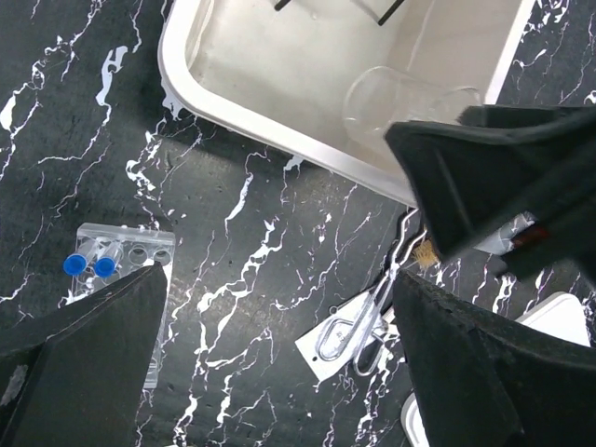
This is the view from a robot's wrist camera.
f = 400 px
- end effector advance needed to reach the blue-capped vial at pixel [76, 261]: 0.070 m
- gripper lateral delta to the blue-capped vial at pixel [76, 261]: left: 0.134 m
